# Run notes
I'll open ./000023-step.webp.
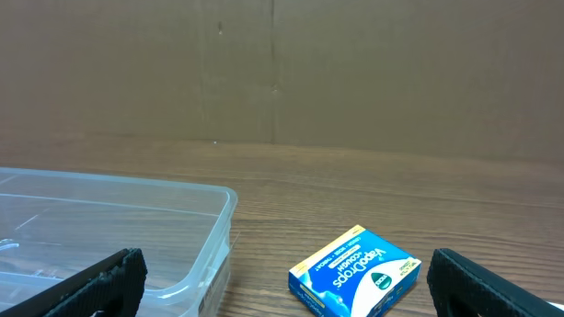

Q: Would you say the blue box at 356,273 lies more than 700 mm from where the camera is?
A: no
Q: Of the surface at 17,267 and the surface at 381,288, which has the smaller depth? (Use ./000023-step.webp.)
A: surface at 381,288
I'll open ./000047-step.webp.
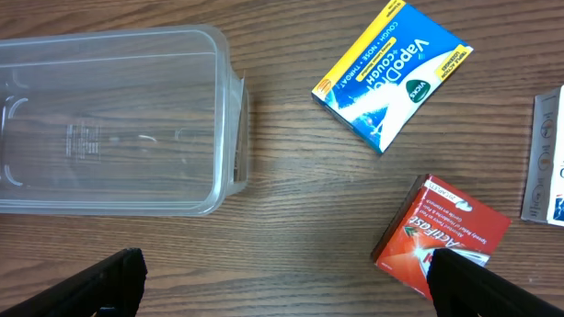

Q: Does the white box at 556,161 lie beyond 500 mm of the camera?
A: no
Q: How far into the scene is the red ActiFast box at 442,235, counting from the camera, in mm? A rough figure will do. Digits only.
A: 231
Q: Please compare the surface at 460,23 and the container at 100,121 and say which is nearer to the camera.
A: surface at 460,23
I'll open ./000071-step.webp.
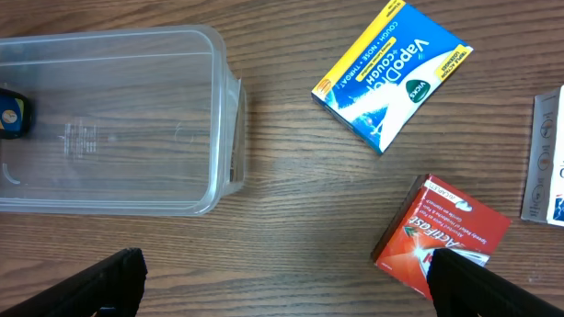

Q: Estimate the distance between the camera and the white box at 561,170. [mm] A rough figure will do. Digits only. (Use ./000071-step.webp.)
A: 217
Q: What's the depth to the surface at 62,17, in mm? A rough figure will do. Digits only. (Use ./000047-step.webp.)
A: 345
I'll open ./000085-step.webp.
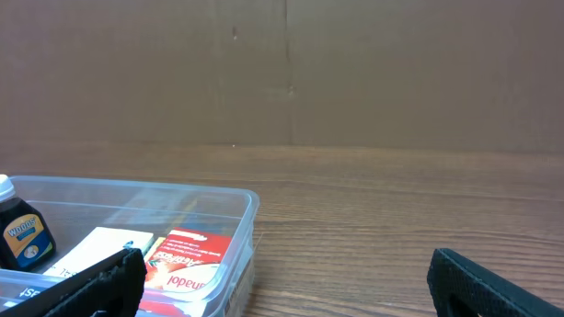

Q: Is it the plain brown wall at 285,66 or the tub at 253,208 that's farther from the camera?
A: plain brown wall
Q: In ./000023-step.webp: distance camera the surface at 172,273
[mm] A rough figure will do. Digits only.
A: 326
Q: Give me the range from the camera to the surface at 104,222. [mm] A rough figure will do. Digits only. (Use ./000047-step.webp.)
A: 318
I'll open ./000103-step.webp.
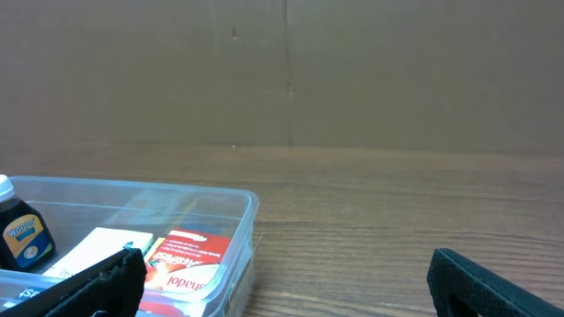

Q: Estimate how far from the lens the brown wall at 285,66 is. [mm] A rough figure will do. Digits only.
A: 569
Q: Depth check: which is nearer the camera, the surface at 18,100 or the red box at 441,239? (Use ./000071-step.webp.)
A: red box at 441,239
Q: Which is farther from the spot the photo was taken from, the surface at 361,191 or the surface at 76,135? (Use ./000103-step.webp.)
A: surface at 76,135
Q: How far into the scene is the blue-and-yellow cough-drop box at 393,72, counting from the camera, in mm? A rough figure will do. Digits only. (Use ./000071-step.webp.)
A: 248
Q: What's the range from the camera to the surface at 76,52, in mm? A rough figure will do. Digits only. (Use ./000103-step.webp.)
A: 634
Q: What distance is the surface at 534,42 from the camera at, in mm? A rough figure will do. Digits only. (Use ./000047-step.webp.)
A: 260
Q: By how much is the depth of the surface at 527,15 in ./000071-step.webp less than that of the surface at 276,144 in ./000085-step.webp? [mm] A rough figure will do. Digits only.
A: 388
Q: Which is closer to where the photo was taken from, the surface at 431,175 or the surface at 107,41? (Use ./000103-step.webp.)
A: surface at 431,175
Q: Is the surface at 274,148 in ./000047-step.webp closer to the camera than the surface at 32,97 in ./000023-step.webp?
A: yes
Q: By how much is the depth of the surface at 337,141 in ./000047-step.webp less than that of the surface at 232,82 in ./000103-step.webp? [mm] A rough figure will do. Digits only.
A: 319
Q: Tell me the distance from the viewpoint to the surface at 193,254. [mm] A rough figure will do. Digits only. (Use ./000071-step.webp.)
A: 300
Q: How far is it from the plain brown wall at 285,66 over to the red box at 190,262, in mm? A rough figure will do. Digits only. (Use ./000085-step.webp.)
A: 417
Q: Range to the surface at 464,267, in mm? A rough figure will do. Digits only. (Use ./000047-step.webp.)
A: 77
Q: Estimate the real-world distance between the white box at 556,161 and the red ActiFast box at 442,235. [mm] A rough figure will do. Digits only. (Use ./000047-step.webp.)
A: 98
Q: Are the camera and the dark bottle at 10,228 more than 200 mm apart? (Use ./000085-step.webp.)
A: yes
